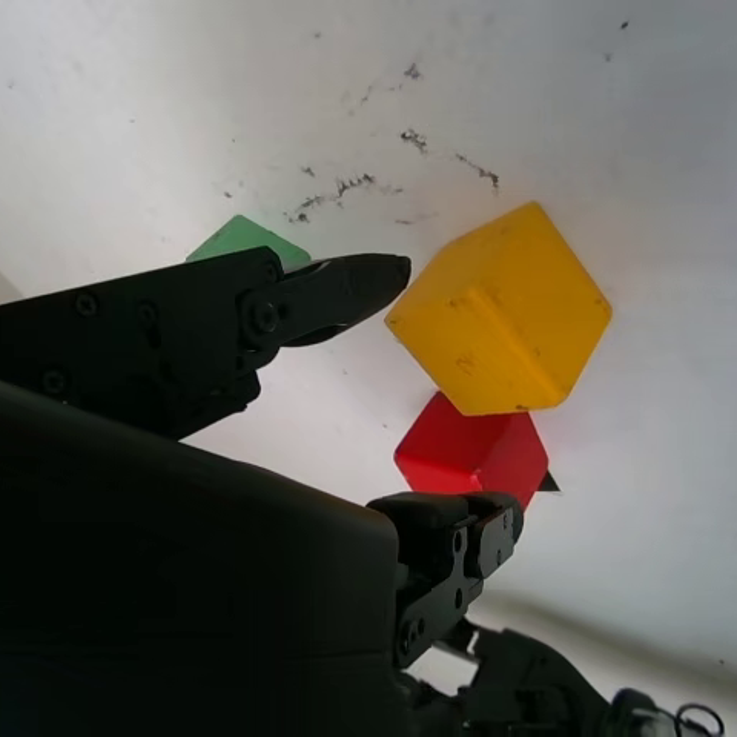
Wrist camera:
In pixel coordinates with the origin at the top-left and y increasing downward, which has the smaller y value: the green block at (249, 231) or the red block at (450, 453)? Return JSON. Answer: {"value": "the green block"}
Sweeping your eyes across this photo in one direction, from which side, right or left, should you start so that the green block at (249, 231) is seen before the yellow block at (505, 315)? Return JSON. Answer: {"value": "left"}
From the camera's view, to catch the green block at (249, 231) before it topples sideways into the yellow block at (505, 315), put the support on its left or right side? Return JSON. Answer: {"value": "right"}
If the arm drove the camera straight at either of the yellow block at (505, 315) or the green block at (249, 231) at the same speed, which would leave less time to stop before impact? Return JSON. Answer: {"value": "the yellow block"}
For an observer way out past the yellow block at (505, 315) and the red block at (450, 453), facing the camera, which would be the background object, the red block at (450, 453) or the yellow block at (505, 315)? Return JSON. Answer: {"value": "the yellow block"}
